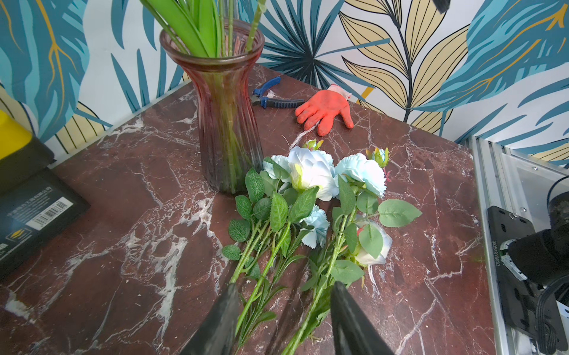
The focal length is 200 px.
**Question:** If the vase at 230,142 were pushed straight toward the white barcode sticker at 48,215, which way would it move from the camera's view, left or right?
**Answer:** left

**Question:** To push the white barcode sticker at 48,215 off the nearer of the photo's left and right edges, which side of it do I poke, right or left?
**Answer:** right

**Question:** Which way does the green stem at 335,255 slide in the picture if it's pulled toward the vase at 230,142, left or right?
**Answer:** left

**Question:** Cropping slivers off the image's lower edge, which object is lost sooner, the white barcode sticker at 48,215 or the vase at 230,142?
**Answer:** the white barcode sticker

